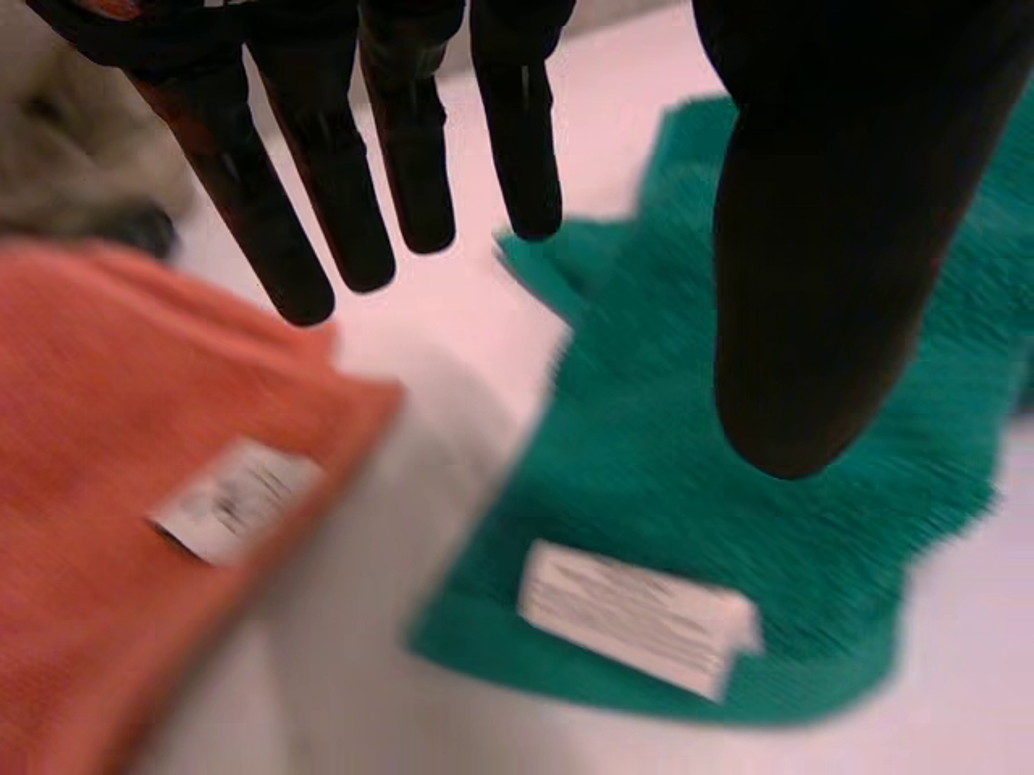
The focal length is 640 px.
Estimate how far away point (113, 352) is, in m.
0.248
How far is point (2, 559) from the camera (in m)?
0.205
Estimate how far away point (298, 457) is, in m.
0.238
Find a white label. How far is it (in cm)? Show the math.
Location: (638, 617)
Endpoints: (525, 568), (739, 652)
Span in the image = √((739 - 525)² + (652 - 568)²) = 230 px
Physical span ≈ 6.2 cm
Depth = focal length · physical span / span in the image = 640 · 6.2 / 230 = 17.3 cm
